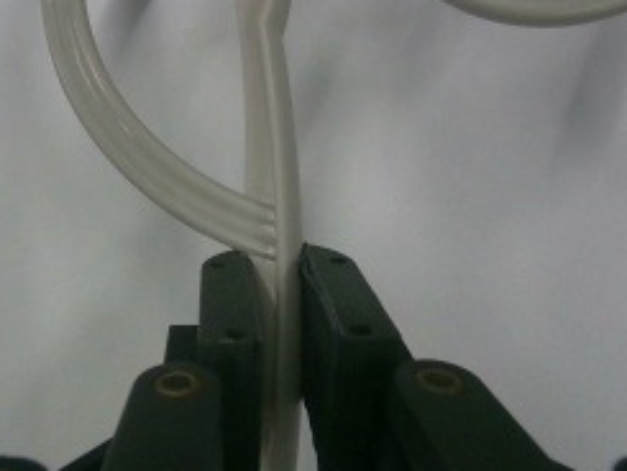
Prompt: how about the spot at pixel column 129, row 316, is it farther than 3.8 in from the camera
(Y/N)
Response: Y

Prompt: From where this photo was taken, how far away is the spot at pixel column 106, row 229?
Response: Approximately 14.0 cm

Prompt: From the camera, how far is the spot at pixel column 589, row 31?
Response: Approximately 17.2 cm

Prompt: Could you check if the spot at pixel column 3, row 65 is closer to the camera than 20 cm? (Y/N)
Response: Y

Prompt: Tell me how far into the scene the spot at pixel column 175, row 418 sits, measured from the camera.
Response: Approximately 6.0 cm

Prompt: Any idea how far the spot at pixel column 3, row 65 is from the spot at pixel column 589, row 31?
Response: Approximately 16.6 cm

